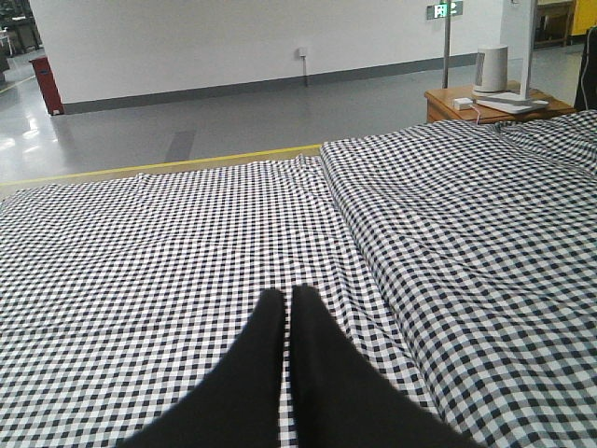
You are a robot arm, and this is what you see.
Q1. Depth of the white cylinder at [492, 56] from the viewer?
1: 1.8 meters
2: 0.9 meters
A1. 1

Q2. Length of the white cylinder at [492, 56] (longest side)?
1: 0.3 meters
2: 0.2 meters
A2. 2

